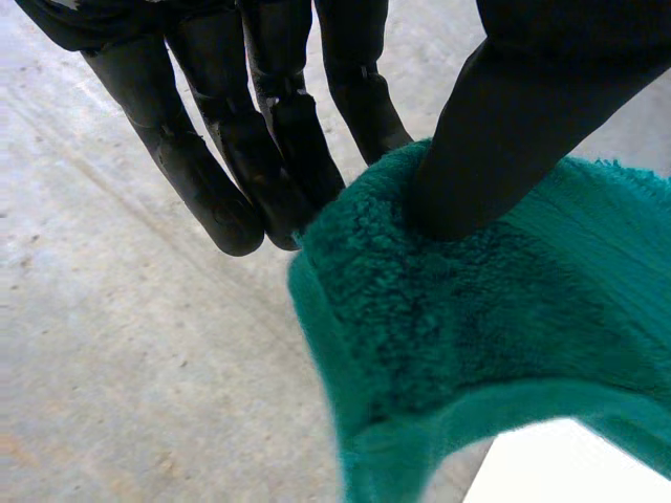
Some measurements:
As far as I can tell, point [40, 399] is 56 centimeters from the camera.
Measured from the camera, the closer of point [415, 119] and point [283, 258] is point [283, 258].
distance from point [112, 193] to point [231, 394] is roughly 38 centimeters
